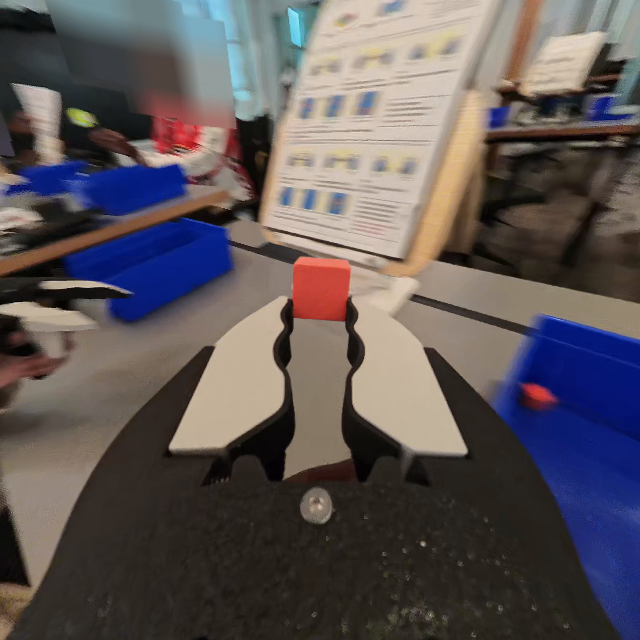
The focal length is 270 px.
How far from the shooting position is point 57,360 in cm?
34.5

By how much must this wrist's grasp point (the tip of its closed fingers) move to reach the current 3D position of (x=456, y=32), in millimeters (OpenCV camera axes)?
(168, -343, 186)

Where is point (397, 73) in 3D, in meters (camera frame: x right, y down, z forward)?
(0.106, -0.337, 0.367)

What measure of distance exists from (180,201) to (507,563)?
3.569ft

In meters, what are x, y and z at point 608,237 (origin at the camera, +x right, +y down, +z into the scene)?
(2.280, -0.649, 2.120)

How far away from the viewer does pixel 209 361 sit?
0.086 metres

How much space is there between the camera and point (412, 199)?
36.3 cm

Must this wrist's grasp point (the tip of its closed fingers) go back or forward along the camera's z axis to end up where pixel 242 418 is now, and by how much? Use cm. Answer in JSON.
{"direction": "back", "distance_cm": 7.4}

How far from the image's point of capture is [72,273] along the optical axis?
0.593 metres

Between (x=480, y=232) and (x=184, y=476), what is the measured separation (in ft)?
9.521

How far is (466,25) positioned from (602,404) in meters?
0.473

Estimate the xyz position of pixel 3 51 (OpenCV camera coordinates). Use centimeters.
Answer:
(-285.4, -242.4, 242.4)

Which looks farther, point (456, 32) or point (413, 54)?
point (413, 54)

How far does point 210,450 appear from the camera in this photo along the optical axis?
62 millimetres

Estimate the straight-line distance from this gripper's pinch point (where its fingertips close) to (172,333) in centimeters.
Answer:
46.1

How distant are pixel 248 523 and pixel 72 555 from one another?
1.20 inches

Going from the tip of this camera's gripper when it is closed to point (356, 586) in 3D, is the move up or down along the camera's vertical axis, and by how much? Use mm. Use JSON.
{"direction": "down", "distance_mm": 50}

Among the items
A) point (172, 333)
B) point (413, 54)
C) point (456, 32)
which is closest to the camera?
point (456, 32)

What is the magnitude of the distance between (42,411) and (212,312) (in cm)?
28.4

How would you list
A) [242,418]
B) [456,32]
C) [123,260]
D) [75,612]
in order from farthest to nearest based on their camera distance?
[123,260] → [456,32] → [242,418] → [75,612]

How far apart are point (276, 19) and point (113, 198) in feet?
21.888

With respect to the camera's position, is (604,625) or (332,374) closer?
(604,625)

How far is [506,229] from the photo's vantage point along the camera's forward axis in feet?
8.007

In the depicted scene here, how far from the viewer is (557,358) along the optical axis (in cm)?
31.3

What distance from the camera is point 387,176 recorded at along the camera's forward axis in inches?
14.88

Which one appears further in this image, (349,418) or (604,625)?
(349,418)

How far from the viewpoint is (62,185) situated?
1.321 meters
